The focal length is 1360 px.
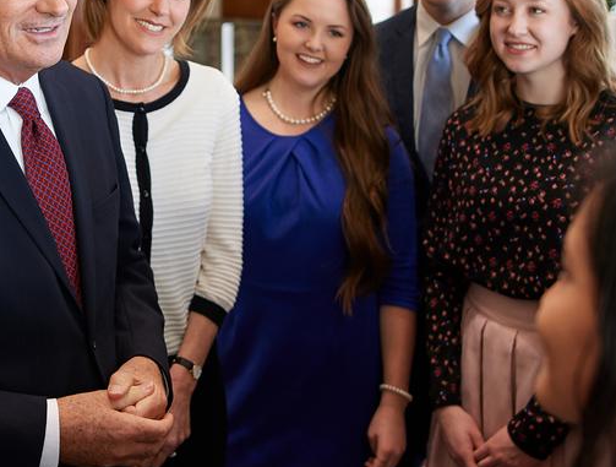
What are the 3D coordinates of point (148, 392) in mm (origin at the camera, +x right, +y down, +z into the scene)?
(-275, 275, 2340)

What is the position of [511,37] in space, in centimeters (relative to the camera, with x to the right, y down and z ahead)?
(45, -44, 307)

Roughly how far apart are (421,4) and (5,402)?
6.67 feet

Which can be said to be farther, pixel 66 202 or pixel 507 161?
pixel 507 161

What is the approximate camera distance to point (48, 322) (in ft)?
7.36

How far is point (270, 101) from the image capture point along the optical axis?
11.2 ft

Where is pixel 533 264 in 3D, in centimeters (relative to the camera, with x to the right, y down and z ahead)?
(49, 7, 297)

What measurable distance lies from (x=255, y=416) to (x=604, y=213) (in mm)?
2237

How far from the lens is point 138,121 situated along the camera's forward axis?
2.91m

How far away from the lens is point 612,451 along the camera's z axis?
121 cm

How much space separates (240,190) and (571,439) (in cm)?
92

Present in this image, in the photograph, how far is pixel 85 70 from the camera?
2833 millimetres

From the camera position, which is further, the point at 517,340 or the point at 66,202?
the point at 517,340

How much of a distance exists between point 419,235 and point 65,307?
4.28ft

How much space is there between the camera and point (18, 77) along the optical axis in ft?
7.70

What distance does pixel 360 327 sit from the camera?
3313 mm

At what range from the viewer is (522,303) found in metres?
3.02

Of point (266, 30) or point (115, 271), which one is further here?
point (266, 30)

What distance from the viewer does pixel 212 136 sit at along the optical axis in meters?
3.00

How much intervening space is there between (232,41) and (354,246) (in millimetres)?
6402

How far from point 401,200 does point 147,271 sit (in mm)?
891
